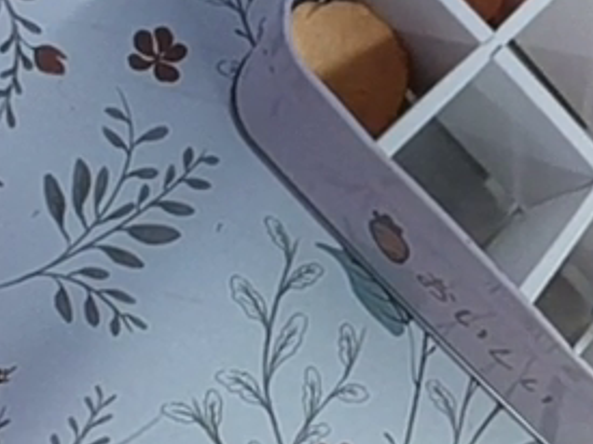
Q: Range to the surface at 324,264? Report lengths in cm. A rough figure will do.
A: 21 cm
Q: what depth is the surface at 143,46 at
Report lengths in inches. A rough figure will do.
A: 8 in
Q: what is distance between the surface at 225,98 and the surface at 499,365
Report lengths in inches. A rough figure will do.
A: 4 in
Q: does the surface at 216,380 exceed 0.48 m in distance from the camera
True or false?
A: false
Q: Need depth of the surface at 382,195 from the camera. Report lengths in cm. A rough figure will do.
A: 17 cm
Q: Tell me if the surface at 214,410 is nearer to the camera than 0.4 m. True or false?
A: true
